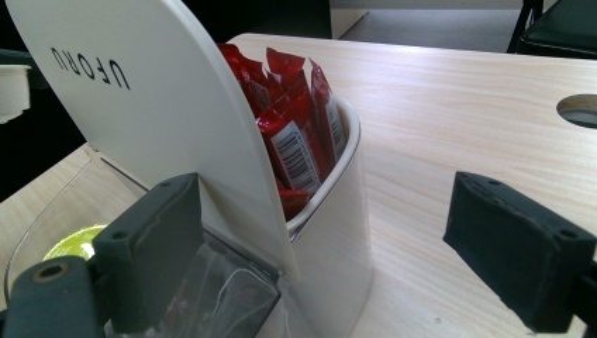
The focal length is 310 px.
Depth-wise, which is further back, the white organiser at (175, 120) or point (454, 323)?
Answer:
Point (454, 323) is further away.
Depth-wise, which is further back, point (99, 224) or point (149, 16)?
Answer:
Point (99, 224) is further away.
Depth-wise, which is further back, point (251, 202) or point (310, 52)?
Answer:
Point (310, 52) is further away.
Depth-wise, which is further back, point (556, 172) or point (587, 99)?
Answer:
Point (587, 99) is further away.
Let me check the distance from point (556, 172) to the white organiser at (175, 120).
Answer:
Straight line: 0.281 m.
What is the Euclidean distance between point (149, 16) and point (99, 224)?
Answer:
Roughly 0.335 m.
